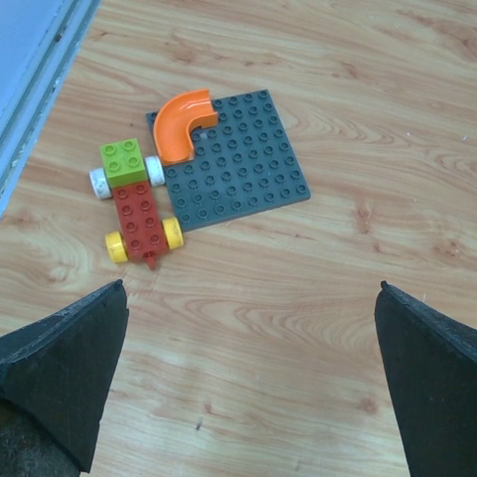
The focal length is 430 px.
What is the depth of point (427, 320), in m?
0.109
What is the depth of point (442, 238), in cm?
41.7
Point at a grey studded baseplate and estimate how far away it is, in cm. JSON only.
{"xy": [242, 179], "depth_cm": 40.6}
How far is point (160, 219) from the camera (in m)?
0.390
